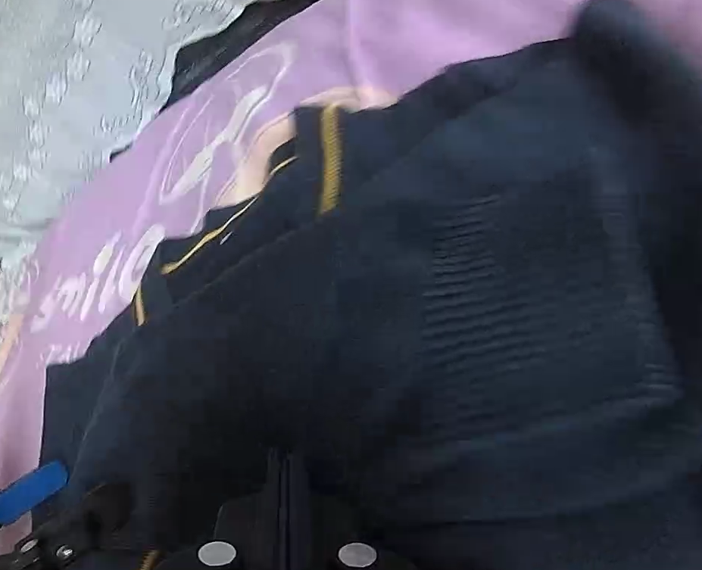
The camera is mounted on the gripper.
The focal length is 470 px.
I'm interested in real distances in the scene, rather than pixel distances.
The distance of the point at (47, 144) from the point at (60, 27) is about 24 centimetres.
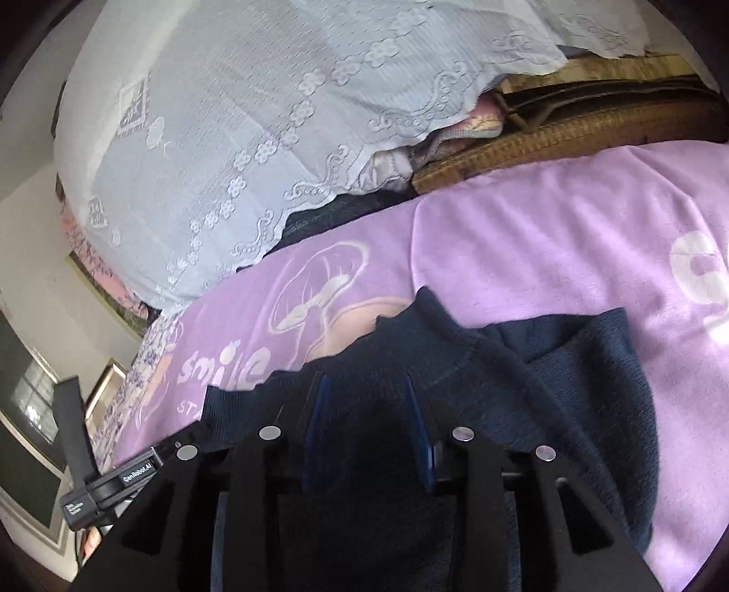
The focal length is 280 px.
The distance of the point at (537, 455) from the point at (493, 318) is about 11 centimetres.
